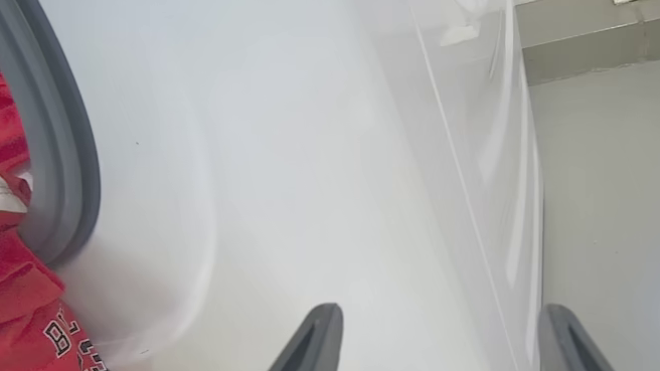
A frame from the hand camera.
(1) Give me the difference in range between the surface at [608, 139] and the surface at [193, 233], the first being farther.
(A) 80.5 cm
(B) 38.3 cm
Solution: B
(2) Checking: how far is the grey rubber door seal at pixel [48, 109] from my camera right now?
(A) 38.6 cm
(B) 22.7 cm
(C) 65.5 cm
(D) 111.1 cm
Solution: B
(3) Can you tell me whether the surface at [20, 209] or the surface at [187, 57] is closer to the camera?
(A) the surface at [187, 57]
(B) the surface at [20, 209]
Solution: A
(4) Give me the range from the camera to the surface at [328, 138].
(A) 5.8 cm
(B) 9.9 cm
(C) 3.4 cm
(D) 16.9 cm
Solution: D
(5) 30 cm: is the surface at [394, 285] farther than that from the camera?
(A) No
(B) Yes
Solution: A
